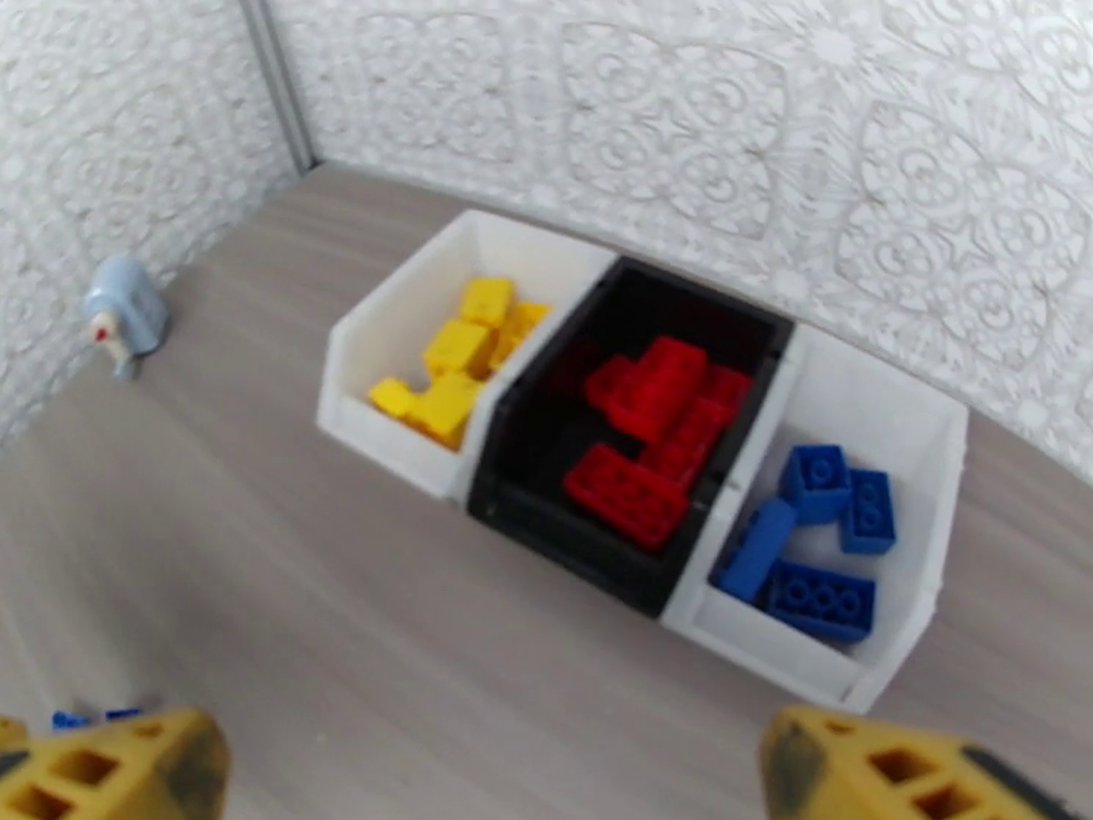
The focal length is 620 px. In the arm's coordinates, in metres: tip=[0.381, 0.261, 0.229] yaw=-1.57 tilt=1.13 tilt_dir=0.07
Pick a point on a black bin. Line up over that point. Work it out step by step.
Black bin: at (551, 513)
Where the gripper would land: (566, 812)
Offset right in the image ≈ 0.001 m
Offset up in the image ≈ 0.146 m
Image right, in the arm's axes = (cos(yaw), sin(yaw)) = (cos(-1.57), sin(-1.57)) = (0.001, -1.000)
Image up, in the arm's axes = (-sin(yaw), cos(yaw)) = (1.000, 0.001)
Move = offset right · image right + offset up · image up = 0.001 · (0.001, -1.000) + 0.146 · (1.000, 0.001) = (0.146, -0.001) m
Goal = tip + move = (0.381, 0.261) + (0.146, -0.001) = (0.527, 0.260) m
Length of the move = √(0.146² + (-0.001)²) = 0.146 m
Lined up before moving (within 0.02 m)? 0.146 ≥ 0.02, so no
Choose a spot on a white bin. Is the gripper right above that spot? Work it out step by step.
White bin: at (770, 645)
Where the gripper would land: (566, 812)
Offset right in the image ≈ 0.102 m
Offset up in the image ≈ 0.066 m
Image right, in the arm's axes = (cos(yaw), sin(yaw)) = (cos(-1.57), sin(-1.57)) = (0.001, -1.000)
Image up, in the arm's axes = (-sin(yaw), cos(yaw)) = (1.000, 0.001)
Move = offset right · image right + offset up · image up = 0.102 · (0.001, -1.000) + 0.066 · (1.000, 0.001) = (0.066, -0.102) m
Goal = tip + move = (0.381, 0.261) + (0.066, -0.102) = (0.447, 0.159) m
Length of the move = √(0.066² + (-0.102)²) = 0.121 m
Lined up (within 0.02 m)? 0.121 ≥ 0.02, so no
